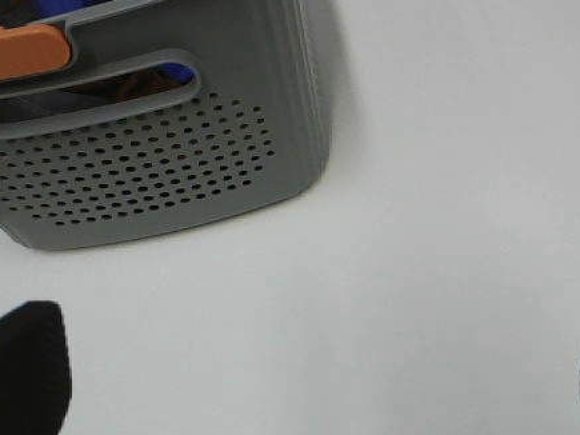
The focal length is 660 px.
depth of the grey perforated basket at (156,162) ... 39.1 centimetres
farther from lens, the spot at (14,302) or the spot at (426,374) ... the spot at (14,302)
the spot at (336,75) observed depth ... 52.5 centimetres
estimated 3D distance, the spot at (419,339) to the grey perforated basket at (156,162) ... 18.4 centimetres
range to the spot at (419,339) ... 38.0 centimetres
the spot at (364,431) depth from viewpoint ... 35.6 centimetres
